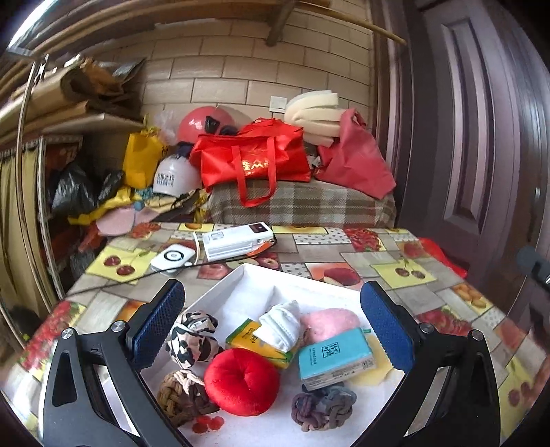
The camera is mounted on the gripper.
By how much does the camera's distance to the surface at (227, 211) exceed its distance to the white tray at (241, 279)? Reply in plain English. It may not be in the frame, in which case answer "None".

Around 39.7 cm, I think.

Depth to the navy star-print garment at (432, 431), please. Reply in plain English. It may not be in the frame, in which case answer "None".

None

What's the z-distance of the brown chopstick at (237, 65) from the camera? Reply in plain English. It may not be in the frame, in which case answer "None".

None

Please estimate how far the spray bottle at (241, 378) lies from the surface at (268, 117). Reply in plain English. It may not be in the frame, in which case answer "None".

None

